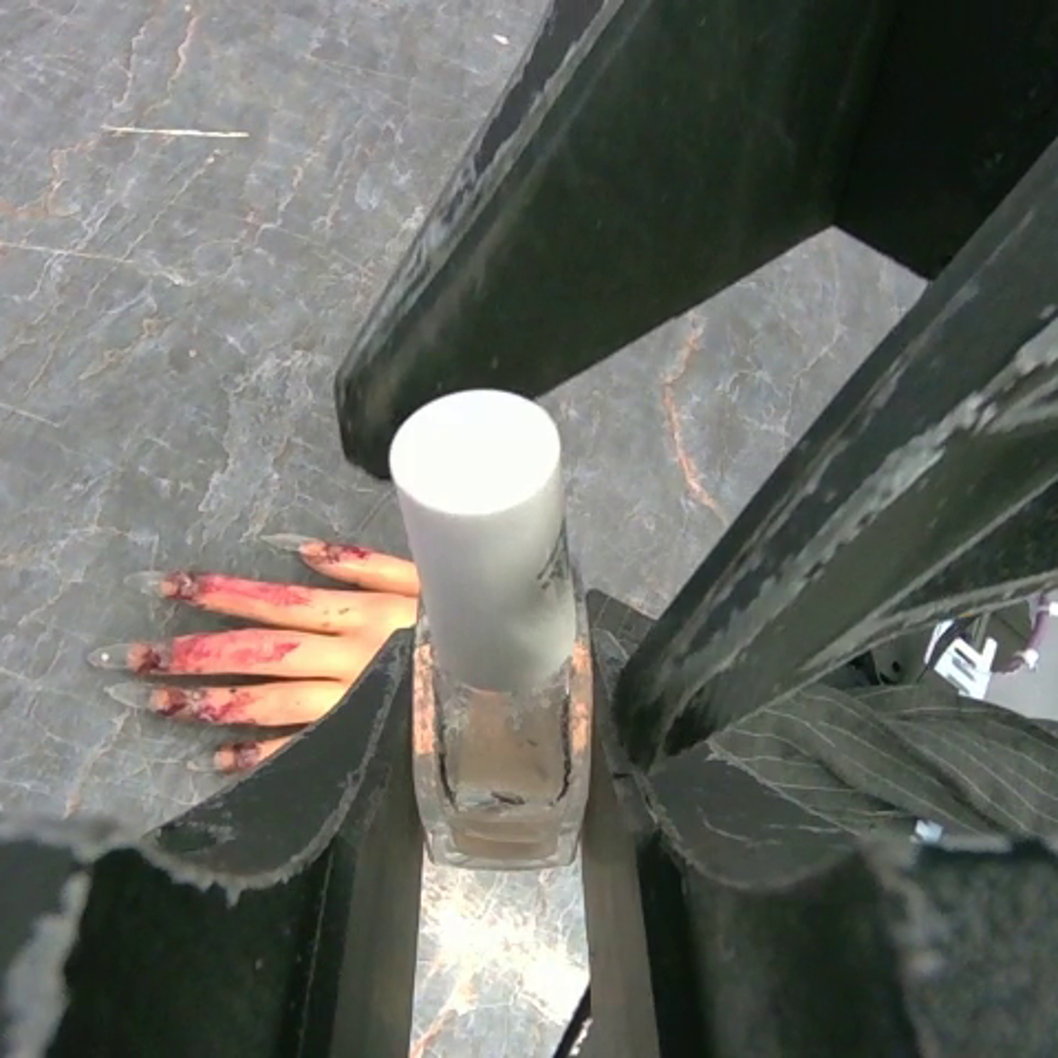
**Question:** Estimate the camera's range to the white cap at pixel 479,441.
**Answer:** 9 cm

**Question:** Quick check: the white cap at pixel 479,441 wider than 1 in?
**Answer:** nope

